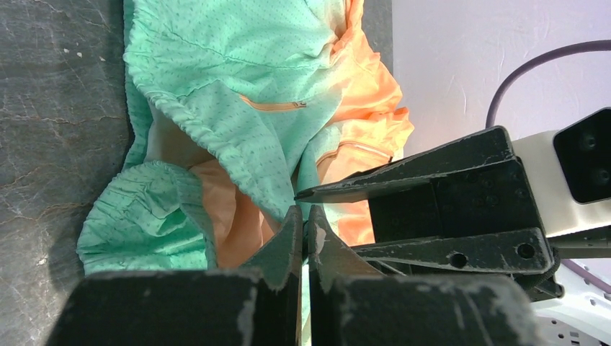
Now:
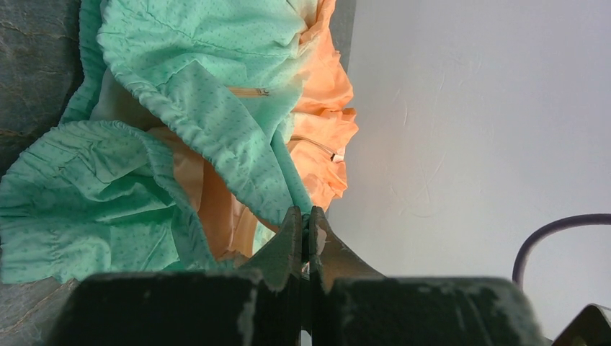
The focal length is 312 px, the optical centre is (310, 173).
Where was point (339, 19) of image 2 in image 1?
[373, 19]
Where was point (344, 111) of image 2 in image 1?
[396, 111]
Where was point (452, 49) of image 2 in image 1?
[509, 18]
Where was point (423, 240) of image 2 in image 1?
hidden
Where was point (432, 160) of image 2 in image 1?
hidden
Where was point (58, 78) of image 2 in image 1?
[104, 152]
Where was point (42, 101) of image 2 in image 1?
[94, 174]
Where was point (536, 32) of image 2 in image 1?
out of view
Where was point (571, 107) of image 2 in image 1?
out of view
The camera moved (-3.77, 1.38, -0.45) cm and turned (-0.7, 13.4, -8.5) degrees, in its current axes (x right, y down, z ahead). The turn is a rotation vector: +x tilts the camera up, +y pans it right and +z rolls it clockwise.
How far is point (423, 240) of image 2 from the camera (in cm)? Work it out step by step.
Match in image 1: hidden, so can't triangulate
Depth ≈ 80.5 cm
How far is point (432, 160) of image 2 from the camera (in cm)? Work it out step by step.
Match in image 1: hidden, so can't triangulate
Depth ≈ 79.4 cm
